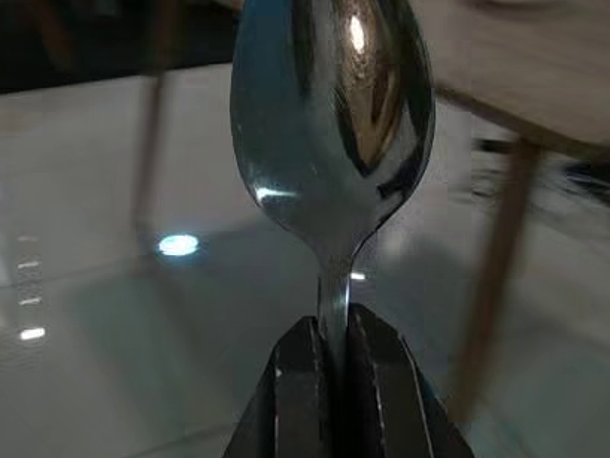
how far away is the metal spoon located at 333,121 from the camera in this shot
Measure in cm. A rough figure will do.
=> Depth: 11 centimetres.
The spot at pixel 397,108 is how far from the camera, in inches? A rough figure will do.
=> 4 inches, roughly.
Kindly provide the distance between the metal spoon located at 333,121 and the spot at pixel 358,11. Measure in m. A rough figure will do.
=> approx 0.02 metres
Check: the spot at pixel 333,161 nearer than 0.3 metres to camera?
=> yes
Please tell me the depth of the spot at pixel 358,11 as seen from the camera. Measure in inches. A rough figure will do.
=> Somewhere near 4 inches.
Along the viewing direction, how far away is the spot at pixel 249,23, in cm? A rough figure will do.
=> Approximately 12 centimetres.
